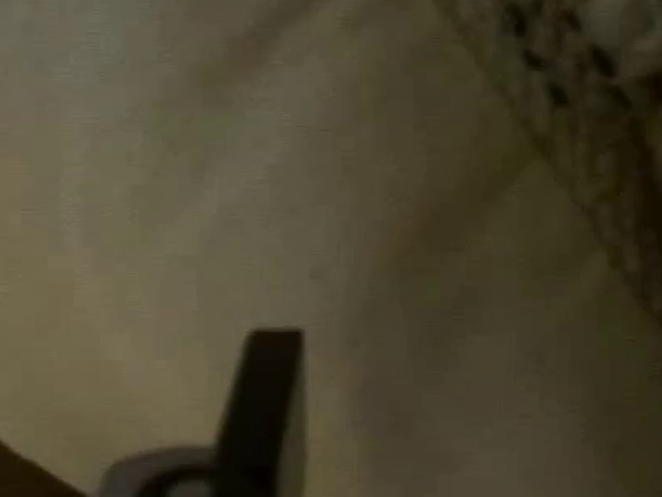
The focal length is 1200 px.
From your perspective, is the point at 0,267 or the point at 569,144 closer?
the point at 569,144

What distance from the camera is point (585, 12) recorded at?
0.169 m

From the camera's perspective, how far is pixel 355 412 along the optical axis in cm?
18.0

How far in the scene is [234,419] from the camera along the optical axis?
13.2 centimetres

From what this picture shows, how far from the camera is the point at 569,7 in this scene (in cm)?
17.1

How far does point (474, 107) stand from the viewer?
0.542 ft

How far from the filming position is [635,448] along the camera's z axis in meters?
0.163

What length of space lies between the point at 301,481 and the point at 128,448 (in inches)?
3.64

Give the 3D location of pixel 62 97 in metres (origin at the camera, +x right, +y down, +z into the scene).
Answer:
(-0.042, -0.024, 0.191)

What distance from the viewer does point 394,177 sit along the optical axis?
0.551 ft

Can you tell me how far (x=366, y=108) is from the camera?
0.169m

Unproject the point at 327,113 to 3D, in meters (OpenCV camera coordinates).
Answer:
(0.000, -0.019, 0.171)

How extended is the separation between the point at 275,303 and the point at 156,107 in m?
0.035

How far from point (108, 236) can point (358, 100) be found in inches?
2.00

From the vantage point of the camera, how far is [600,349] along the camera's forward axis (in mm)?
162

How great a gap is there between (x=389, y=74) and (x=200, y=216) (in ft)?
0.122

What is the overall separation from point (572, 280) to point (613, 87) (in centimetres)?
2.9

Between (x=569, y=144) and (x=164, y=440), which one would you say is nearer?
(x=569, y=144)

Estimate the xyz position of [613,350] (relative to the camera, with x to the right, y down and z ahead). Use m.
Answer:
(0.039, 0.014, 0.161)

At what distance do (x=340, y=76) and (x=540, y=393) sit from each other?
0.053 m
